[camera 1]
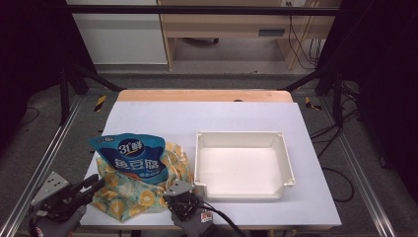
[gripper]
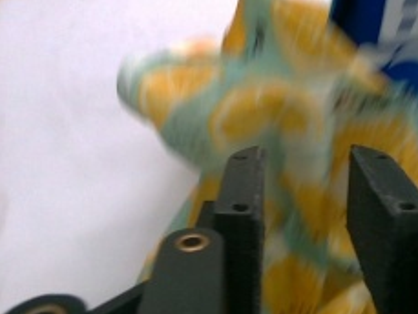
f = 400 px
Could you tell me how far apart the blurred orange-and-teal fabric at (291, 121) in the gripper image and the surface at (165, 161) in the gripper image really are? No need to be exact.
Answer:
~15 centimetres
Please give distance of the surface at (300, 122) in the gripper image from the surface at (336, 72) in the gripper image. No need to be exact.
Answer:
~2 centimetres
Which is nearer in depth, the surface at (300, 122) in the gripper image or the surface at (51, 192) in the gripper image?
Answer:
The surface at (300, 122) in the gripper image
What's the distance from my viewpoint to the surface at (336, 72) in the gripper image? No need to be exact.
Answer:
~13 centimetres
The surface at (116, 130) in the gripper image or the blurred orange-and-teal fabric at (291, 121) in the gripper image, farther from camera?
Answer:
The surface at (116, 130) in the gripper image
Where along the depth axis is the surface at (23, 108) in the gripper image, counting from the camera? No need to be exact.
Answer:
~31 centimetres
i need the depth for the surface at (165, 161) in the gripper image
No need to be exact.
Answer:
~27 centimetres
